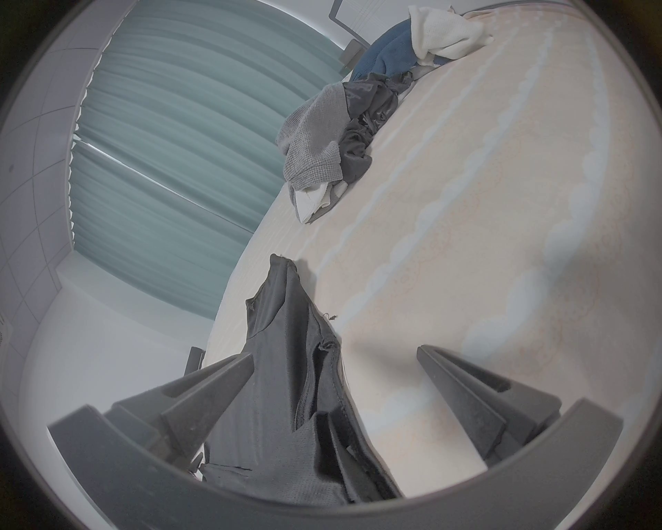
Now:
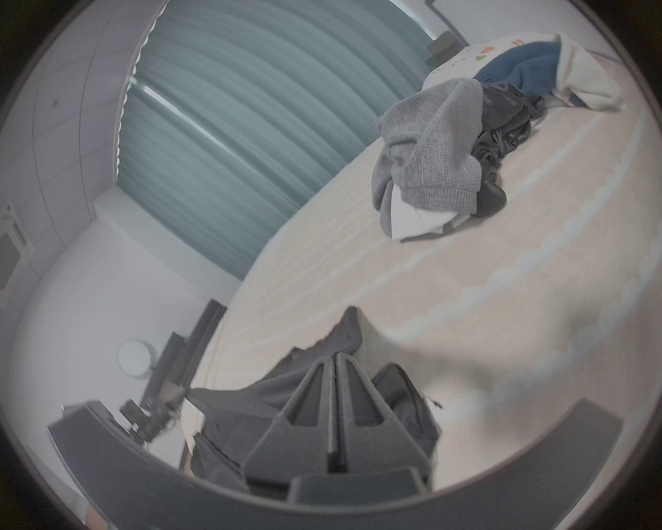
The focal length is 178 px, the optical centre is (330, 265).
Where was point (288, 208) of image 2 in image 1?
[243, 236]
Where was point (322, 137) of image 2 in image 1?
[260, 163]
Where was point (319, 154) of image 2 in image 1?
[260, 179]
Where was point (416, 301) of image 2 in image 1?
[317, 256]
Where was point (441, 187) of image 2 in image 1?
[307, 169]
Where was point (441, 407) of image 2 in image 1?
[335, 317]
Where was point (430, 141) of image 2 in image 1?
[297, 141]
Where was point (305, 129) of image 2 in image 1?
[242, 159]
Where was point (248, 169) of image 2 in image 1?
[198, 208]
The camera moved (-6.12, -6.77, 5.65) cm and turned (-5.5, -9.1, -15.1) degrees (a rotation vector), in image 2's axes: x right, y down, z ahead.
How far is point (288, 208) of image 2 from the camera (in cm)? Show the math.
Same point in image 1: (243, 236)
Lens distortion: small
Corrected for the turn = (243, 236) rotated by (5.5, 9.1, 15.1) degrees = (286, 203)
Disparity in y = 203 − 208 = -5 px, too small to triangulate
Depth ≈ 162.7 cm
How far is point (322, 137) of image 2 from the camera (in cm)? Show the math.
Same point in image 1: (260, 163)
Lens distortion: too large to triangulate
Depth ≈ 116.5 cm
